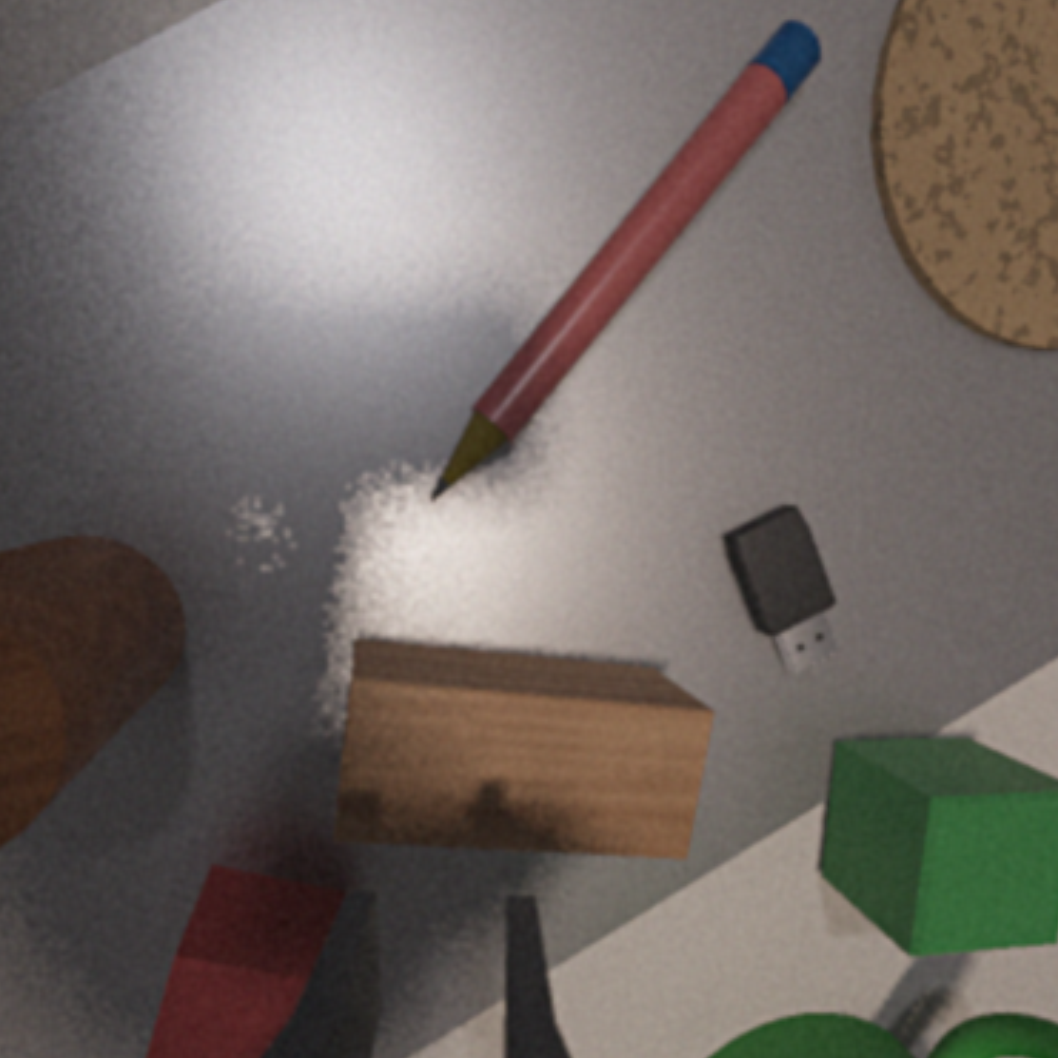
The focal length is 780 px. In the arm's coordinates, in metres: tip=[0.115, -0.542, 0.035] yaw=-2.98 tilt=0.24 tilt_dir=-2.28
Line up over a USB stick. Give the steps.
USB stick: pixel (782, 583)
Going straight down, the gripper lands at: (425, 840)
Gap right in the image ≈ 0.085 m
Gap up in the image ≈ 0.045 m
Image right, in the arm's axes = (cos(yaw), sin(yaw)) = (cos(-2.98), sin(-2.98)) = (-0.987, -0.161)
Image up, in the arm's axes = (-sin(yaw), cos(yaw)) = (0.161, -0.987)
Move = gap right × image right + gap up × image up = 0.085 × (-0.987, -0.161) + 0.045 × (0.161, -0.987) = (-0.077, -0.058) m
New position = tip + move = (0.115, -0.542) + (-0.077, -0.058) = (0.038, -0.600) m
Length of the move = √((-0.077)² + (-0.058)²) = 0.096 m
Lined up before the move (within 0.02 m)? 0.096 ≥ 0.02, so no
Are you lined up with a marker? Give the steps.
Marker: pixel (634, 246)
Going straight down, the gripper lands at: (425, 840)
Gap right in the image ≈ 0.045 m
Gap up in the image ≈ 0.116 m
Image right, in the arm's axes = (cos(yaw), sin(yaw)) = (cos(-2.98), sin(-2.98)) = (-0.987, -0.161)
Image up, in the arm's axes = (-sin(yaw), cos(yaw)) = (0.161, -0.987)
Move = gap right × image right + gap up × image up = 0.045 × (-0.987, -0.161) + 0.116 × (0.161, -0.987) = (-0.026, -0.122) m
New position = tip + move = (0.115, -0.542) + (-0.026, -0.122) = (0.089, -0.664) m
Length of the move = √((-0.026)² + (-0.122)²) = 0.125 m
Lined up (within 0.02 m)? 0.125 ≥ 0.02, so no
